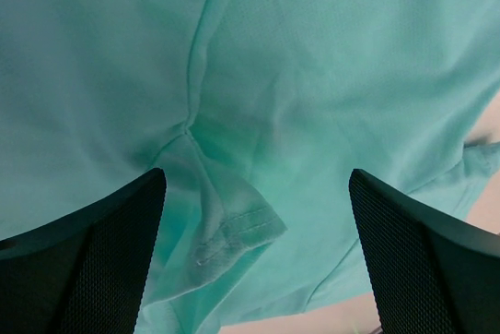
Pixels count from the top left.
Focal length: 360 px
<question>fingertips to the teal cloth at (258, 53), forward component along the tool axis only? Roughly is fine. Reply in plain English.</question>
<answer>About 0.03 m, forward only.</answer>
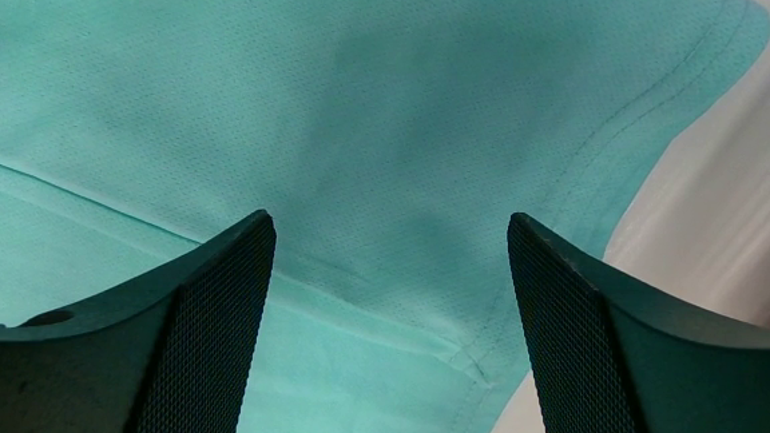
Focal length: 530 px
<question>fingertips to the teal cloth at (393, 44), forward component along the tool axis only? Roughly is fine. Reply in plain English.</question>
<answer>About 0.04 m, forward only.</answer>
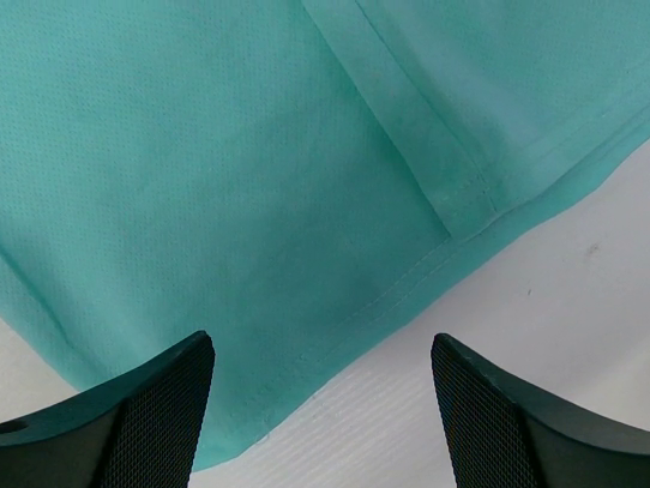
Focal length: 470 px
<question>fingertips to the teal cloth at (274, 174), forward component along the tool axis only? Roughly is fine. Reply in plain English.</question>
<answer>About 0.05 m, forward only.</answer>
